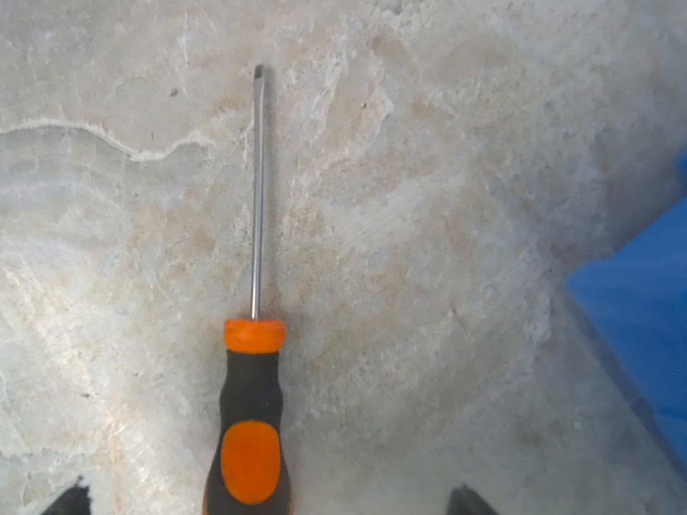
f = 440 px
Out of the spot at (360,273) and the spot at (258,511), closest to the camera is the spot at (258,511).
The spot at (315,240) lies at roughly 14.4 centimeters from the camera.
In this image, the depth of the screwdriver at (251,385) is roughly 12.7 centimeters.
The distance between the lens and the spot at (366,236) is 14.6 centimeters.
